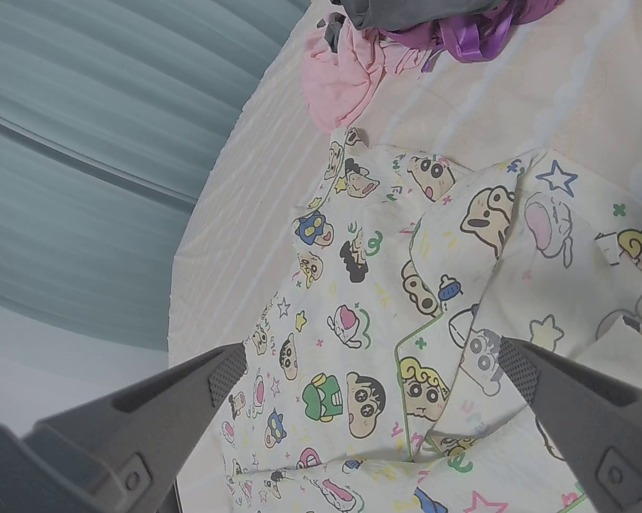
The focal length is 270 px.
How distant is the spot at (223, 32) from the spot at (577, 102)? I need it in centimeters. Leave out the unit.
150.1
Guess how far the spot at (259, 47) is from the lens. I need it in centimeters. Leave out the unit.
112.8
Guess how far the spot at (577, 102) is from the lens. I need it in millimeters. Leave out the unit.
115
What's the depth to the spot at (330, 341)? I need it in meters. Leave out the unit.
0.270
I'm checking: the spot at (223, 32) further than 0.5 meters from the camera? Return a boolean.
True
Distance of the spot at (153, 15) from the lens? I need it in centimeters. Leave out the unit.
87.9
